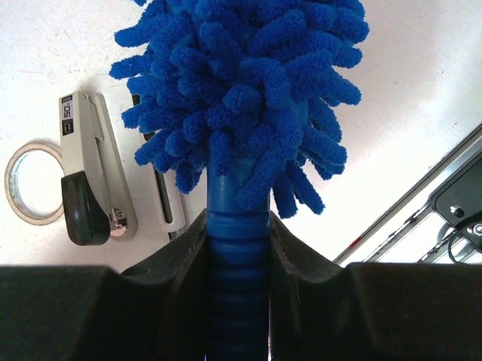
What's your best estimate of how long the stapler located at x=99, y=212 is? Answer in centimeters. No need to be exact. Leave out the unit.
14

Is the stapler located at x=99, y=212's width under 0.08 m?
yep

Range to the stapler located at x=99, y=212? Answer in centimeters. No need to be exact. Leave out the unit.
26

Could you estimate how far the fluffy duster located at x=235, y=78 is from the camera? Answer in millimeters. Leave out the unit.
99

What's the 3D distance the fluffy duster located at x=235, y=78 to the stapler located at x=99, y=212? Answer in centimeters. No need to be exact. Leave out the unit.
22

